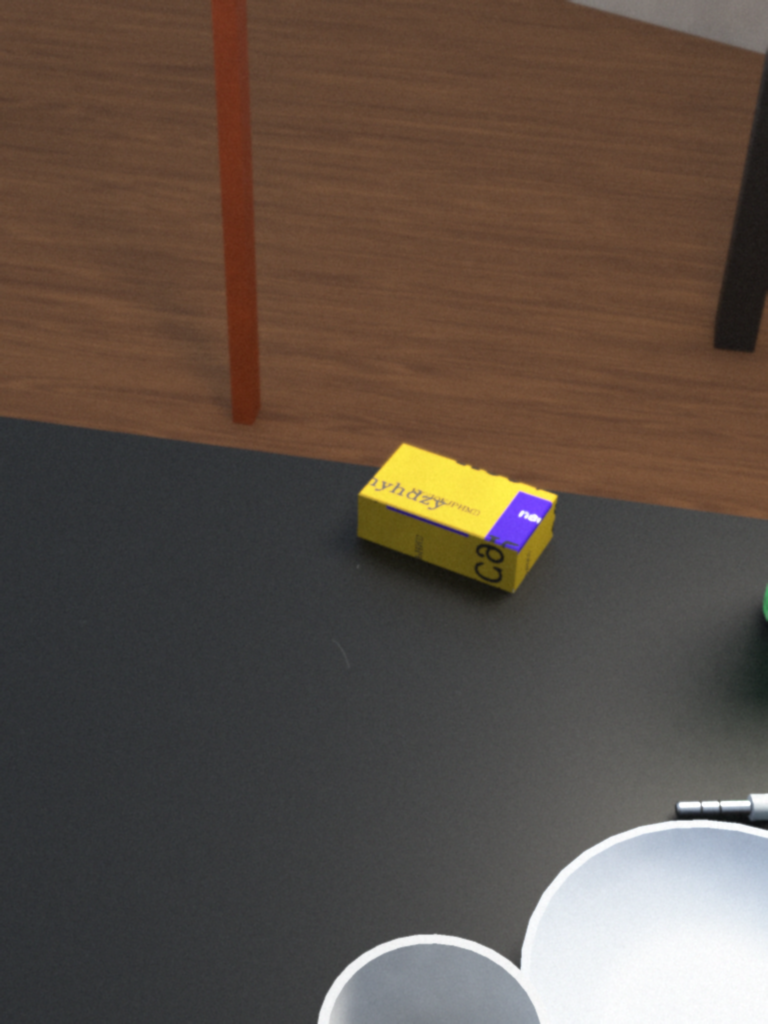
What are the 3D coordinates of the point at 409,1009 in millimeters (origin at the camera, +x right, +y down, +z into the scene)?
(8, 155, 472)

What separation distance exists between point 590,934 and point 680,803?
0.254ft

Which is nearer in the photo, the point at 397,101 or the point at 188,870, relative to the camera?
the point at 188,870

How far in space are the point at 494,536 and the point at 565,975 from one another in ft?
0.726

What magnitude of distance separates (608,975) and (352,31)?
328.0 cm

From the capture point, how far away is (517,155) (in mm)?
3080

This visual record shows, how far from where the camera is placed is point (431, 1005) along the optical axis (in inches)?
18.60

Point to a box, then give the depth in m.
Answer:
[457,517], 0.702 m

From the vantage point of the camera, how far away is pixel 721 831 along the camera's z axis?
1.850ft

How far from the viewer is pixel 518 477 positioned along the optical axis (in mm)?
2267

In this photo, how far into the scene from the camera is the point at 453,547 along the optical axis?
0.704 meters

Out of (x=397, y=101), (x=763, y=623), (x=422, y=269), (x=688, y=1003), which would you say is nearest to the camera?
(x=688, y=1003)

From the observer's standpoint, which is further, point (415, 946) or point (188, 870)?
point (188, 870)

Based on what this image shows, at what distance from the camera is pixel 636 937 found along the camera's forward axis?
1.815 feet

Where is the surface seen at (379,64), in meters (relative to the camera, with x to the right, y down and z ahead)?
(-0.010, -1.010, 3.410)

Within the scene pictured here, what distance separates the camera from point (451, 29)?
357.4cm

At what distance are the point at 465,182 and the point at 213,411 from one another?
89.2cm

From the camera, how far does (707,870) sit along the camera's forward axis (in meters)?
0.565
